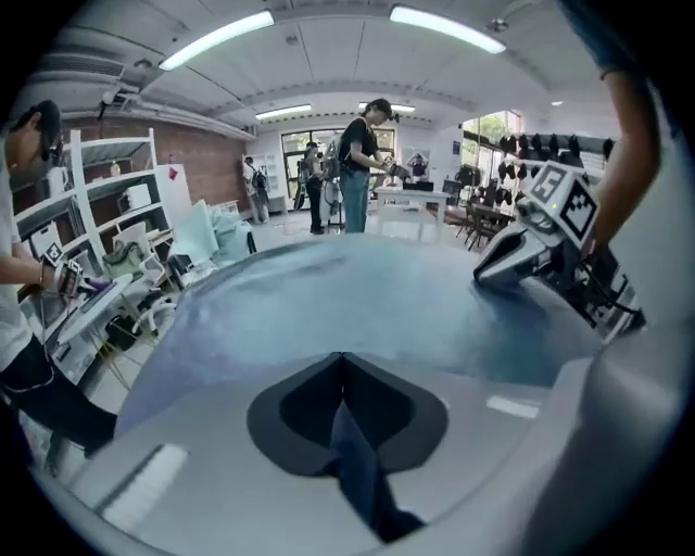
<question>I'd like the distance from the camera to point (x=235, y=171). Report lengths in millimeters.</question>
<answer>It's roughly 3652 millimeters from the lens.</answer>
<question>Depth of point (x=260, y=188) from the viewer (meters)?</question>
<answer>Close to 3.494 meters.</answer>
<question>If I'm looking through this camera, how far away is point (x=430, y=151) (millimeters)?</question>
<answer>Depth: 4129 millimeters.</answer>
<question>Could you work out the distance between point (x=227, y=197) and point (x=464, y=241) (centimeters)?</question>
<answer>Close to 541.3 centimeters.</answer>
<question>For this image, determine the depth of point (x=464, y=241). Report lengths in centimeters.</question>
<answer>Maybe 245.5 centimeters.</answer>
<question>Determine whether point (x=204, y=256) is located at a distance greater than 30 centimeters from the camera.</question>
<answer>yep</answer>
